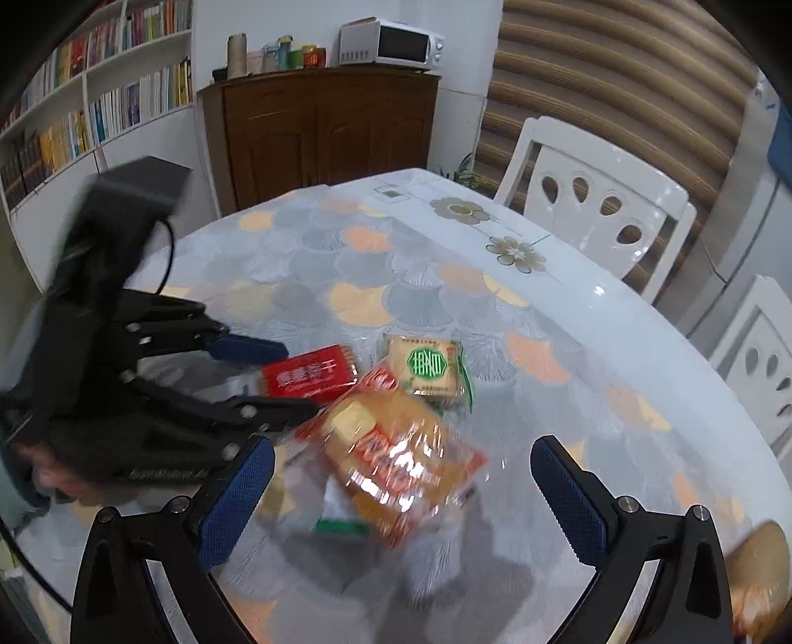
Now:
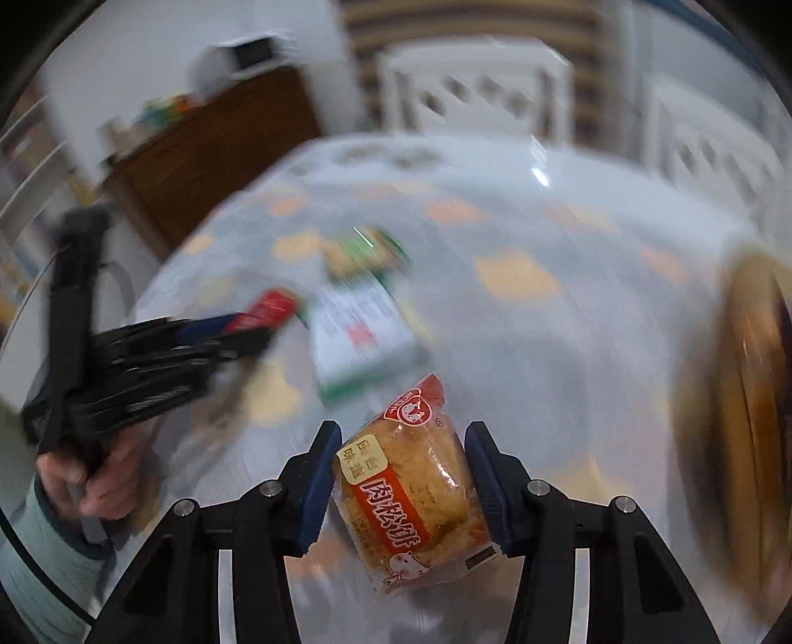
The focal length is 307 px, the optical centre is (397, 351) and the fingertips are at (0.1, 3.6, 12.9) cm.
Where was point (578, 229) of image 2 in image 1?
[637, 429]
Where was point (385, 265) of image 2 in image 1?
[446, 401]
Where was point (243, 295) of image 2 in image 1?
[277, 326]
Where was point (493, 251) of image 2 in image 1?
[554, 429]
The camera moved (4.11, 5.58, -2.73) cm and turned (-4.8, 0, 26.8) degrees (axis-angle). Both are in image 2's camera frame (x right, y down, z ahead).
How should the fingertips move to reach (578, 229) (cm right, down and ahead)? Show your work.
In image 1: (637, 429)
Lens distortion: too large to triangulate
Estimated depth ~ 21.0 cm
Right of the camera ~ 15.3 cm
Down from the camera ~ -10.3 cm
From the fingertips = (right, down, depth) - fingertips = (15.3, -10.3, 21.0) - (0.1, 3.6, 12.9) = (15.2, -13.9, 8.1) cm
Between the fingers? no
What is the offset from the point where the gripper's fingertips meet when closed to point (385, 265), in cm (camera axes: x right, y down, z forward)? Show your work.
In image 1: (446, 401)
Lens distortion: small
With the camera's turn undone = (446, 401) rotated by (4.8, 0, -26.8) degrees = (457, 349)
Parallax in y = 349 - 265 = 84 px
Pixels from centre = 349 - 351 = -2 px
Depth = (focal length * move down - pixels from centre * move ahead) / parallax = (307 * 5.58 - (-2) * (-2.73)) / 84 = (1713.06 - 5.46) / 84 = 1707.6 / 84 = 20.3 cm
Right of the camera = (x - centre x) * depth / focal length = (385 - 397) * 20.3 / 307 = -0.8 cm
Down from the camera = (y - centre y) * depth / focal length = (265 - 351) * 20.3 / 307 = -5.7 cm
From the fingertips = (right, down, depth) - fingertips = (-0.8, -5.7, 20.3) - (0.1, 3.6, 12.9) = (-0.9, -9.3, 7.4) cm
Between the fingers? no
